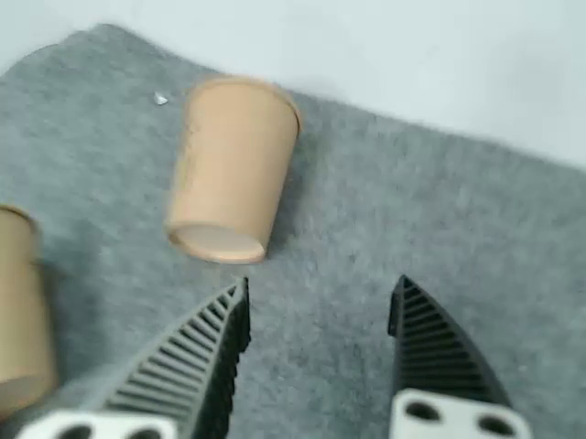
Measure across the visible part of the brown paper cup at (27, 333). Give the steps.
Real size ≈ 9.3 cm
Opposite edges: (27, 217), (27, 404)
Apparent size = 404 - 217 = 187 px
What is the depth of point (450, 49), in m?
0.262
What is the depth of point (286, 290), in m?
0.225
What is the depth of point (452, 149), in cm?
27.8
